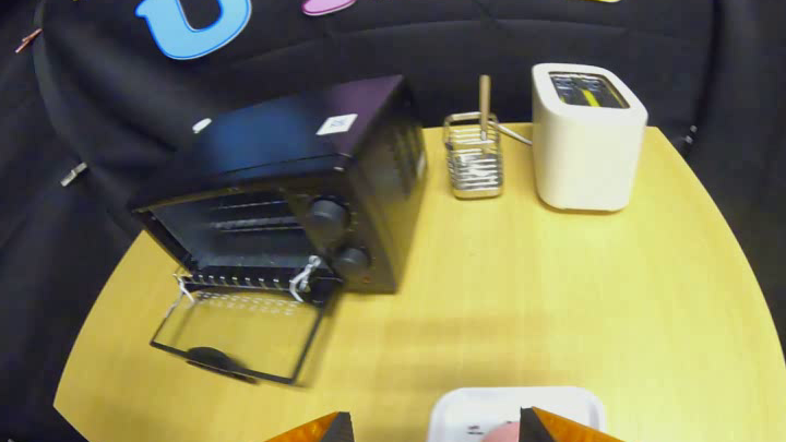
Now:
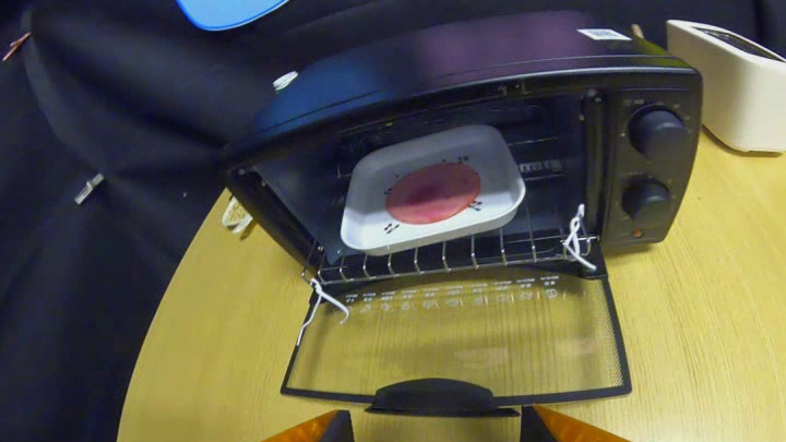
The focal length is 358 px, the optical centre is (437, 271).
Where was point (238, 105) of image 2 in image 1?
[193, 121]
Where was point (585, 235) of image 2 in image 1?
[318, 276]
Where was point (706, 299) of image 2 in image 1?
[417, 339]
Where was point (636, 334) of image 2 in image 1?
[348, 353]
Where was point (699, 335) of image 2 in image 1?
[394, 366]
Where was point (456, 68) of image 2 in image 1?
[233, 163]
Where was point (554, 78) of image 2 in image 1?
[256, 180]
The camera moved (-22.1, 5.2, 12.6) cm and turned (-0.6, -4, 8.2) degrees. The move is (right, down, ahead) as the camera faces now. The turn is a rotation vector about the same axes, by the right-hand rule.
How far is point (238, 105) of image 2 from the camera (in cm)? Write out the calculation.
In image 1: (193, 121)
Lens distortion: too large to triangulate
Estimated depth ≈ 63.4 cm
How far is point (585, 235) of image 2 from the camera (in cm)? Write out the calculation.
In image 1: (318, 276)
Lens distortion: too large to triangulate
Estimated depth ≈ 26.4 cm
